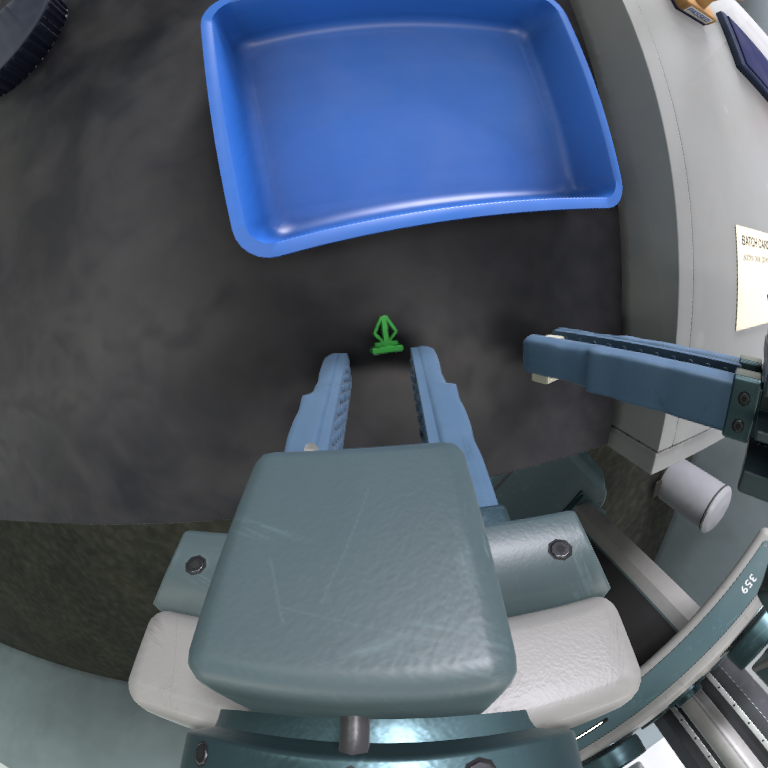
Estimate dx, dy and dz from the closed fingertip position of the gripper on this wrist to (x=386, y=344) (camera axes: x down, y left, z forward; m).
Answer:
(-0.010, -0.003, 0.002)

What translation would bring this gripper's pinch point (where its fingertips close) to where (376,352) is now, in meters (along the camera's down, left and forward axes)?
(-0.006, 0.002, 0.000)

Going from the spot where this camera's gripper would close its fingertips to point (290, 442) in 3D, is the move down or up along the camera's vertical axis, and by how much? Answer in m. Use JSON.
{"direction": "down", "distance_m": 0.026}

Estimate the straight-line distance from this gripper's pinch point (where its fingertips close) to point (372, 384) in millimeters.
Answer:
15

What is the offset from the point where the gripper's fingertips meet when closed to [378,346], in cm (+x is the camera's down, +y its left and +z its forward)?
(-0.9, 0.1, 0.2)

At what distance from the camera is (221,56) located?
0.096 m

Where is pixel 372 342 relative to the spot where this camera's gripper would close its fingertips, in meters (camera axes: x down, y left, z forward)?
(-0.012, 0.004, 0.006)

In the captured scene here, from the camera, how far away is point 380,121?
0.458 feet

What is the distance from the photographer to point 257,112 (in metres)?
0.128

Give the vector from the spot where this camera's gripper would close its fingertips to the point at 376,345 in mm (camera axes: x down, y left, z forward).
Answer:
(-10, 2, 1)

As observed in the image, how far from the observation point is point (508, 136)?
0.150 m

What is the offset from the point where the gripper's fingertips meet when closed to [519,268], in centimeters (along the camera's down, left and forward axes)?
(-5.3, -7.4, 0.7)

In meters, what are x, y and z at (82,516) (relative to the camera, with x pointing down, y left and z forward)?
(0.091, 0.207, 0.171)

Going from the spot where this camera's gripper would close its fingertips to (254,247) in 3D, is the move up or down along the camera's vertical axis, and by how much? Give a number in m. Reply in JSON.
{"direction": "up", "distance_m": 0.042}

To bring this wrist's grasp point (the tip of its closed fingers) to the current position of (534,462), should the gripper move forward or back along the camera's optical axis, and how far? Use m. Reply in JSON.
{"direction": "forward", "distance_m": 0.046}

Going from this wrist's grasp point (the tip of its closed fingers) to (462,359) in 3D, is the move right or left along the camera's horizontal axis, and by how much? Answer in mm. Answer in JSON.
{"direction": "right", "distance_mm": 43}

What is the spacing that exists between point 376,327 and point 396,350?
0.048ft

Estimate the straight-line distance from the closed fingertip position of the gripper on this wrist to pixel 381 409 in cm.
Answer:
2.7

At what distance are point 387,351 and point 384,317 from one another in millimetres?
16
